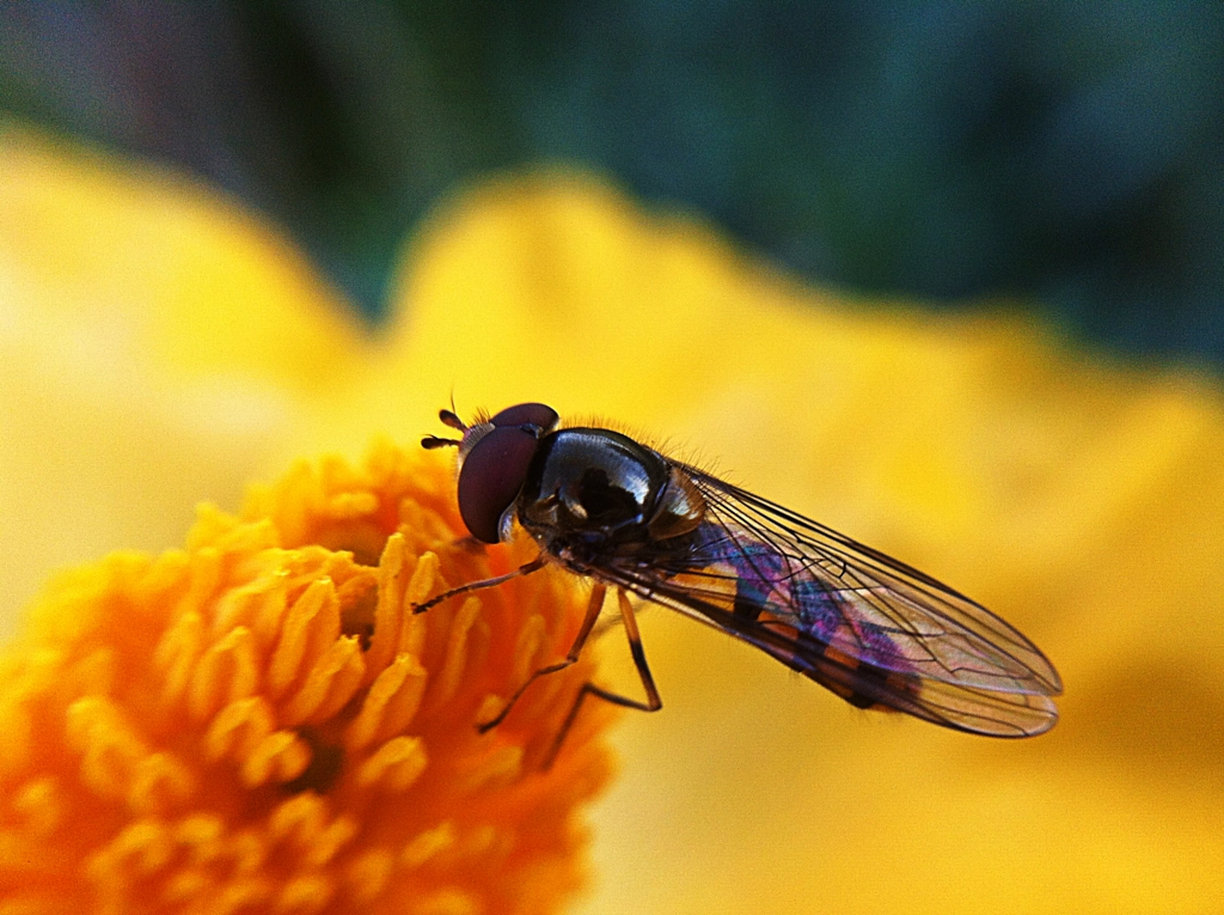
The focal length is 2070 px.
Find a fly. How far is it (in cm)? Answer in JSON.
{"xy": [736, 574], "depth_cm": 3.2}
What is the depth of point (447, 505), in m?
0.03
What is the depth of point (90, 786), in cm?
3.1
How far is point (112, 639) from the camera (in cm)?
3.1
